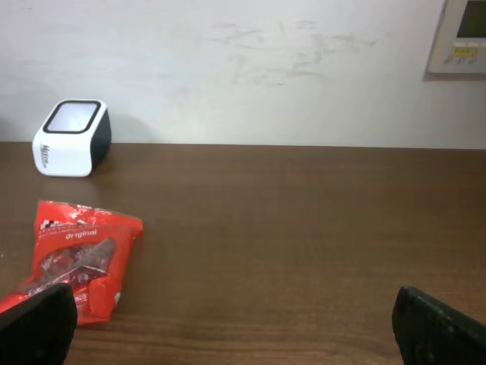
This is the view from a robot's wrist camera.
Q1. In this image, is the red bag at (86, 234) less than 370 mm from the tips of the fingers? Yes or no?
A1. yes

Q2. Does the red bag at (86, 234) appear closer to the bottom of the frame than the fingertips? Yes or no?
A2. no

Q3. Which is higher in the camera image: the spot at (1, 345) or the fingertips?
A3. the fingertips

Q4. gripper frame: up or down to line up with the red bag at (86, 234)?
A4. down

